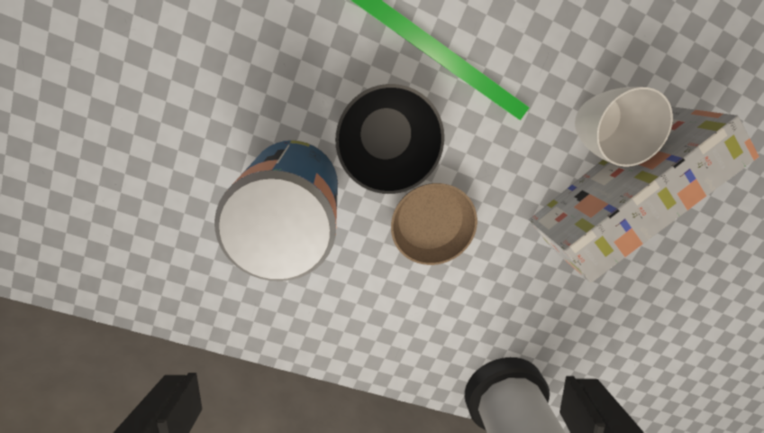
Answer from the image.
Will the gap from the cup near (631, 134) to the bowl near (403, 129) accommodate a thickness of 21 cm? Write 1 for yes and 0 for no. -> 0
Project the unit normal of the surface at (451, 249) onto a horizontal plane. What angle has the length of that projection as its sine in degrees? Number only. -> 66
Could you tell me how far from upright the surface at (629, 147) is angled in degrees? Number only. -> 10
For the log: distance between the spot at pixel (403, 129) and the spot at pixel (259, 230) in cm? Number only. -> 15
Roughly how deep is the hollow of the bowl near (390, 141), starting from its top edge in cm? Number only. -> 3
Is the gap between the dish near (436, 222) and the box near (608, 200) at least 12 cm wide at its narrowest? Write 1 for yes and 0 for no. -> 0
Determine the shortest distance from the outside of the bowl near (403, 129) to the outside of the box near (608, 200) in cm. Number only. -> 12
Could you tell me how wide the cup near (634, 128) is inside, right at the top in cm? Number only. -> 6
